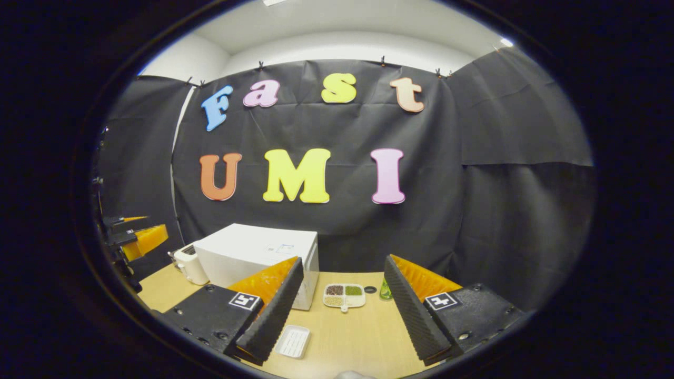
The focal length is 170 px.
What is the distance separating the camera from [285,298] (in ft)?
0.282

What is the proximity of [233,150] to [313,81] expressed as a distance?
66.1 centimetres

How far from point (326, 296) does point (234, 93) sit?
1.374 metres

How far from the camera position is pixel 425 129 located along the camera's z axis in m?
0.722

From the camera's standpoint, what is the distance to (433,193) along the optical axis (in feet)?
2.475

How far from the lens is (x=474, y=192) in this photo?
621 millimetres

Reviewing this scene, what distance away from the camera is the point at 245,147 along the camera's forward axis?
798mm

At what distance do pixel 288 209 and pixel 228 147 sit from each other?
569mm

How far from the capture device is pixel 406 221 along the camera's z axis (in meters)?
0.780

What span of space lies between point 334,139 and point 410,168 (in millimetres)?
412

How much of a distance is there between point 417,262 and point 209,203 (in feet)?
4.271

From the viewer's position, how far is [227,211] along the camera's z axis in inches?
32.89

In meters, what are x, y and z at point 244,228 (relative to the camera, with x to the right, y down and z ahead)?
(-0.416, 0.174, 0.644)

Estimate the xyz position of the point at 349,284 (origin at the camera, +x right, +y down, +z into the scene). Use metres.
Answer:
(0.046, 0.430, 0.609)

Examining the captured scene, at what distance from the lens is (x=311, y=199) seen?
836 mm

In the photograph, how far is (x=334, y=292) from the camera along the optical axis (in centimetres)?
55.4

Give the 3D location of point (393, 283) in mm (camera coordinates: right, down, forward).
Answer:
(44, 81, 110)

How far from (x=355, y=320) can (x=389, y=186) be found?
0.671 m
